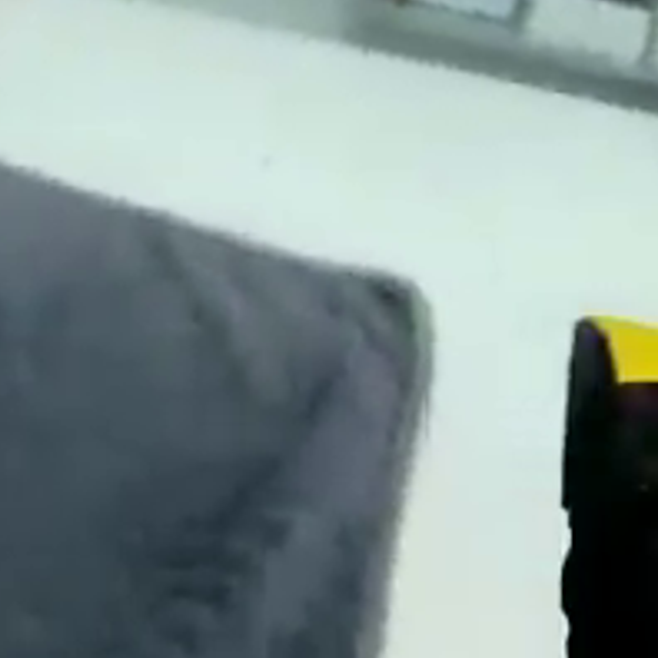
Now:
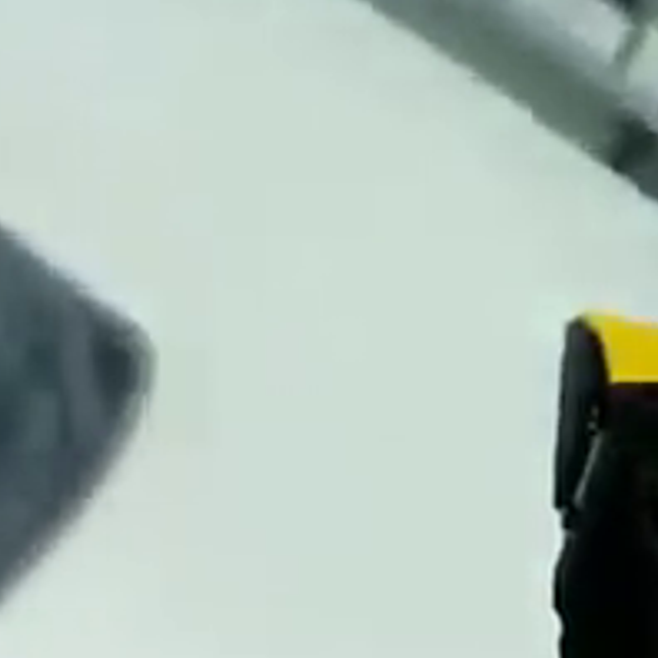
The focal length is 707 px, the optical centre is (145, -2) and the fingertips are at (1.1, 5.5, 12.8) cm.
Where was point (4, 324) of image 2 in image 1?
[300, 296]
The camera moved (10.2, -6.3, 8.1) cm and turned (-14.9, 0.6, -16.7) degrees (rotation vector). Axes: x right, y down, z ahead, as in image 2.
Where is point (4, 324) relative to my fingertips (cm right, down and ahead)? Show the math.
In image 1: (300, 296)
Lens distortion: too large to triangulate
Depth ≈ 28.3 cm
Right of the camera ≈ -6.2 cm
Down from the camera ≈ 14.3 cm
Offset = (right, down, depth) − fingertips = (-6.2, 14.3, 28.3) − (1.1, 5.5, 12.8) = (-7.3, 8.8, 15.5) cm
Would the fingertips close on that exact spot? no
